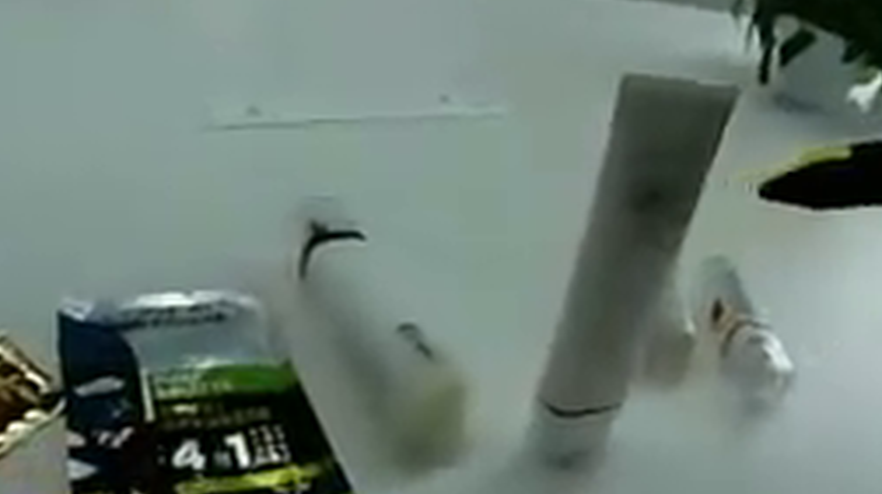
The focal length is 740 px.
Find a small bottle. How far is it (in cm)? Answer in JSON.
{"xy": [750, 355], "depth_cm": 41.9}
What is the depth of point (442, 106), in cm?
71.6
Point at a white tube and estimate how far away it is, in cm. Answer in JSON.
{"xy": [663, 131], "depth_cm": 26.9}
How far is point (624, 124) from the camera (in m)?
0.263
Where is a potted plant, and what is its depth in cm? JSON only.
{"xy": [852, 5], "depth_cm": 99.3}
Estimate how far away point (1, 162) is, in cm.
42.0
